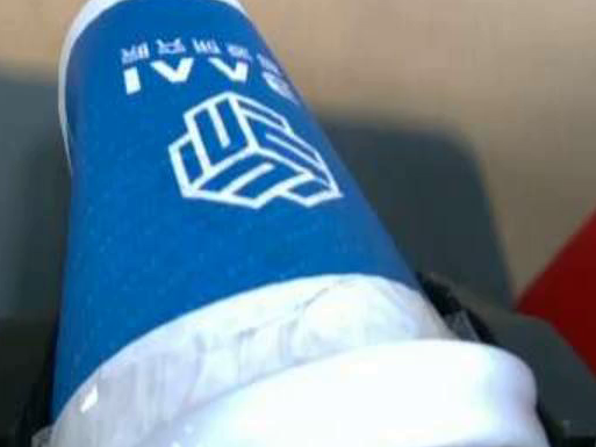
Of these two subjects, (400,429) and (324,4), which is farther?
(324,4)

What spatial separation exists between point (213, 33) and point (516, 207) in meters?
0.16

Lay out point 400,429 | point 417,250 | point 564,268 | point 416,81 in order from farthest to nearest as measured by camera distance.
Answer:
1. point 416,81
2. point 417,250
3. point 564,268
4. point 400,429

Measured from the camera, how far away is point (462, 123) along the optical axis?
26.3 cm

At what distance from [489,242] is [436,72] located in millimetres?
74

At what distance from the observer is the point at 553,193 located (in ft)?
0.84

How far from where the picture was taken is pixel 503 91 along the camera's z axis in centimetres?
28.3

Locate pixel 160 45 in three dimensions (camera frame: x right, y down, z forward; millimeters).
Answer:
(-29, -28, 120)

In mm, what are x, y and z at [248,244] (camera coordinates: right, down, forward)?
(-7, 2, 81)

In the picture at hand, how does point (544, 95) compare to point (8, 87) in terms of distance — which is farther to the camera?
point (544, 95)

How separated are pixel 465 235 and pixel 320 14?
0.345ft

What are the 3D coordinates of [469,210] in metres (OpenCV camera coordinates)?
(0.067, -0.003, 0.237)

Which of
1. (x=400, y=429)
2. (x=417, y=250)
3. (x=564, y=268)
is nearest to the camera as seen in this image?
(x=400, y=429)

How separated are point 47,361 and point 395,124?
0.18 meters

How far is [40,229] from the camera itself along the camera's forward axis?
180 millimetres

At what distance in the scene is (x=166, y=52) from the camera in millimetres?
118

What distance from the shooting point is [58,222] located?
18.4 centimetres

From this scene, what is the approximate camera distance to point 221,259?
79 mm

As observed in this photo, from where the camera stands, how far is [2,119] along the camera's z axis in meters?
0.20

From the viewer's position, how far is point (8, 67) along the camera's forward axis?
0.21 meters

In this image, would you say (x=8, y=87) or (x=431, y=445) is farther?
(x=8, y=87)

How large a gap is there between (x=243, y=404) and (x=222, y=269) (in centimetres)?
1.9

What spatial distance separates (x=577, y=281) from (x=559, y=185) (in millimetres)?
94
